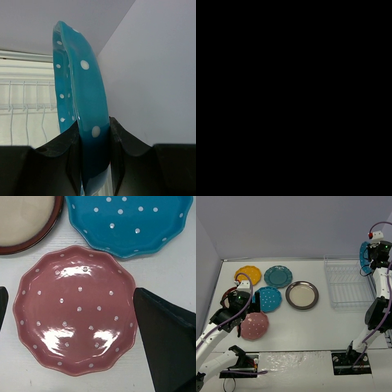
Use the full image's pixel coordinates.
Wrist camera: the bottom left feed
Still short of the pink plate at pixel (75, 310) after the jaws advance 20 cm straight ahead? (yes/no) no
